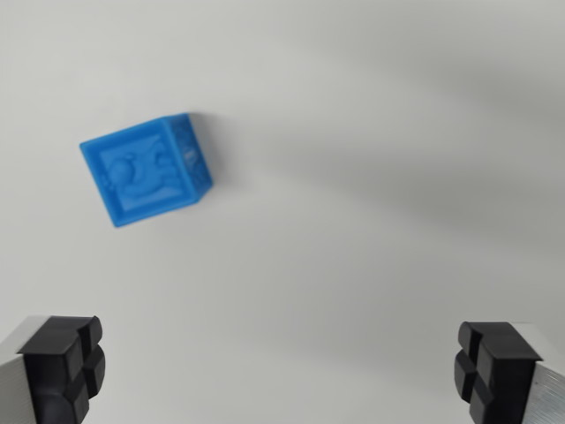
| the blue cube located at (x=147, y=167)_width (cm) | 6.8 |
| measured depth of the blue cube located at (x=147, y=167) (cm) | 26.9 |
